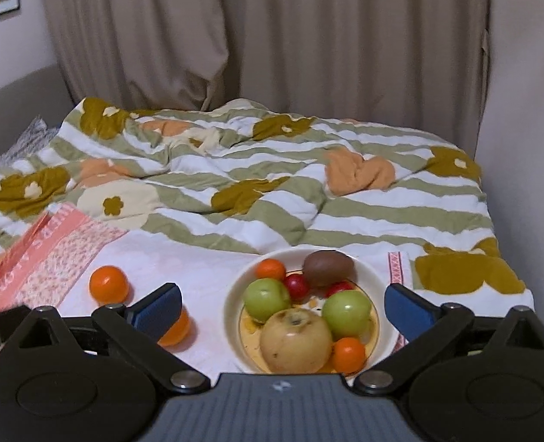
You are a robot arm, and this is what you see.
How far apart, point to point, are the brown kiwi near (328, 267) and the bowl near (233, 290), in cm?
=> 11 centimetres.
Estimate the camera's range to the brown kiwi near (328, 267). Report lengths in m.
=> 0.37 metres.
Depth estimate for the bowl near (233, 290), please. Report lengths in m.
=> 0.37 metres.
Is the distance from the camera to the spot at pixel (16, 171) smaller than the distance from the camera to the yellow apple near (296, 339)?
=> Nope.
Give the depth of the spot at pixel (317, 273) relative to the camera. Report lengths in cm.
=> 37 centimetres.
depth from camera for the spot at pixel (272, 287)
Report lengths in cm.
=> 35 centimetres.
